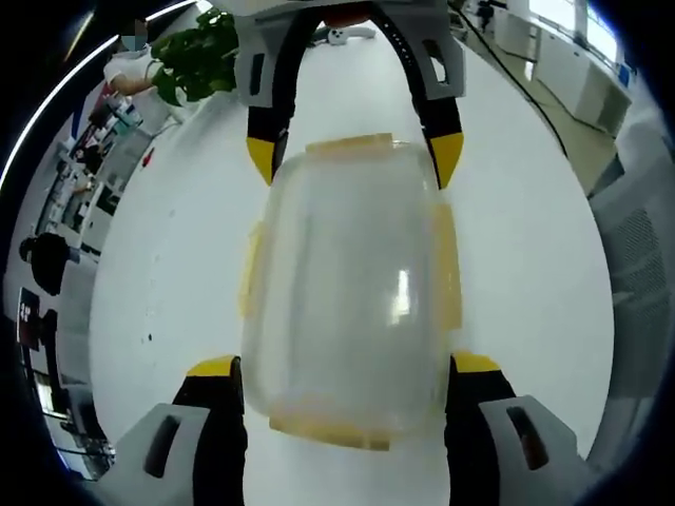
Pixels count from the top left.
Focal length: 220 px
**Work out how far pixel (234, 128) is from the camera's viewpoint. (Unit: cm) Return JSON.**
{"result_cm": 34.0}

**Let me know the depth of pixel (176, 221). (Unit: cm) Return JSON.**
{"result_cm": 28.6}

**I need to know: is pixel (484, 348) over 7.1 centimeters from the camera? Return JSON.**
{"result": true}

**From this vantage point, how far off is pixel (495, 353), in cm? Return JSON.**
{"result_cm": 13.0}

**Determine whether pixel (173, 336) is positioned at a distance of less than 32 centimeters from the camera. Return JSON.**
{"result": true}

